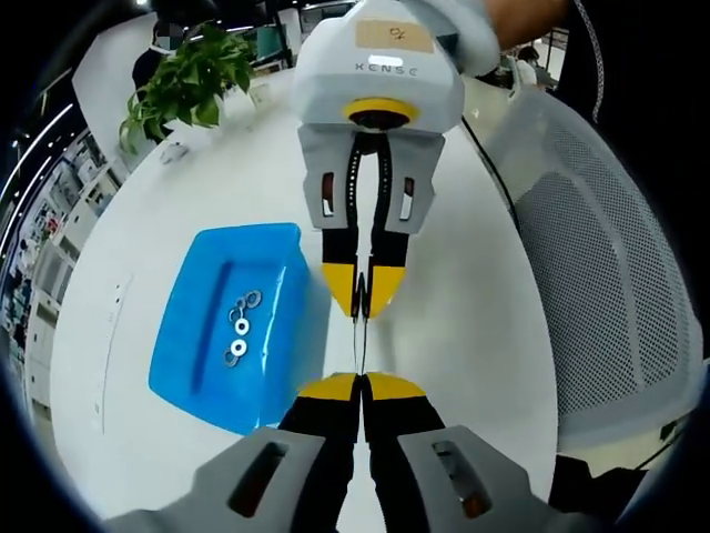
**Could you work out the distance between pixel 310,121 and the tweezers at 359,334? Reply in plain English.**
Looks like 15.9 cm.

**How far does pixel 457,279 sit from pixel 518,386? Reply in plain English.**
Estimated: 11.8 cm.

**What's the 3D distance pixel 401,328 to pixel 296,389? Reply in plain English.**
Looks like 10.1 cm.

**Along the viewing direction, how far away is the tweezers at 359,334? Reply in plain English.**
18.9 cm or so.

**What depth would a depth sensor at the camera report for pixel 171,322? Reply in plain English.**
Around 15.6 cm.

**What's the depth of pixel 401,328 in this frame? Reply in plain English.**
19.0 cm or so.

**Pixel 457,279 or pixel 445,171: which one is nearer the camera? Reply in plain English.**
Pixel 457,279 is closer.

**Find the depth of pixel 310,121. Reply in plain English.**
Its depth is about 8.6 cm.

